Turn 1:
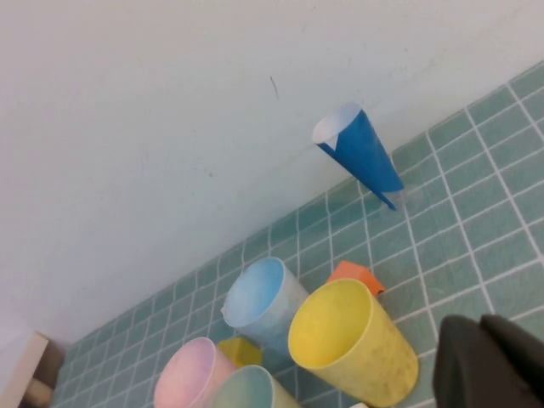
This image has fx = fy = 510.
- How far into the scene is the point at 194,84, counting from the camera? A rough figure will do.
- Approximately 598 mm.
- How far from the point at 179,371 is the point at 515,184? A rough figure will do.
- roughly 360 mm
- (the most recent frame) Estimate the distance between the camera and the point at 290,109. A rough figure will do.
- It's about 620 mm away.
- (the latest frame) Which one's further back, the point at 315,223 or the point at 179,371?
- The point at 315,223, by depth.
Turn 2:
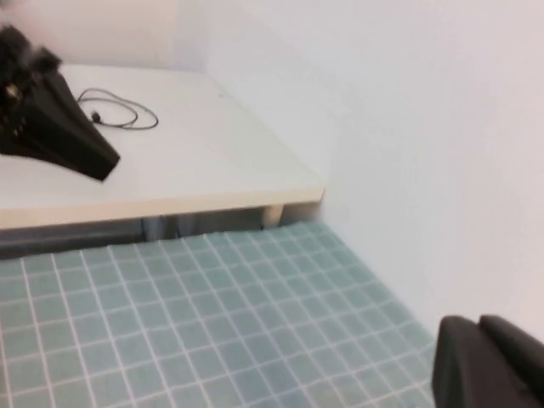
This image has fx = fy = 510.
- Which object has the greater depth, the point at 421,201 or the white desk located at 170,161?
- The white desk located at 170,161 is further away.
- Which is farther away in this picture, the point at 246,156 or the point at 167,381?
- The point at 246,156 sits farther back.
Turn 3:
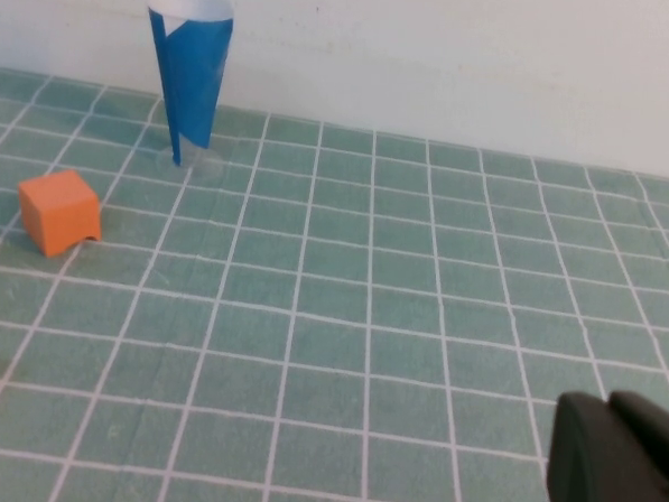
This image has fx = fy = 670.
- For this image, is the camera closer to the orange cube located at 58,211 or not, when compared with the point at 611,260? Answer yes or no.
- Yes.
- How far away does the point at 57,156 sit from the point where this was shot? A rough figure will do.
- Somewhere near 515 mm.
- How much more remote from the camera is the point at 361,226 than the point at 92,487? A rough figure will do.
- The gap is 191 mm.
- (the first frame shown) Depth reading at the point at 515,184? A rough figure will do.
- About 477 mm from the camera.
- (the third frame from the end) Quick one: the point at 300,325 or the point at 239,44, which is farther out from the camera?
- The point at 239,44, I'd say.
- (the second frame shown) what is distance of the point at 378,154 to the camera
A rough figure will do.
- Estimated at 804 mm.
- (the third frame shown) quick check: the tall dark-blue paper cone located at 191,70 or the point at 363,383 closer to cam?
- The point at 363,383 is in front.
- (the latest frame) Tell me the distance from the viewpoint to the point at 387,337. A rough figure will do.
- Looks like 436 mm.
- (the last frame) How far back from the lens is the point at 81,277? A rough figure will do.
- About 424 mm.
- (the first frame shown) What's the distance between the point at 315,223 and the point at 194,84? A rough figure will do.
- Just about 224 mm.
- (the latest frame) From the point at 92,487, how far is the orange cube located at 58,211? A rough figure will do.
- I'd say 179 mm.
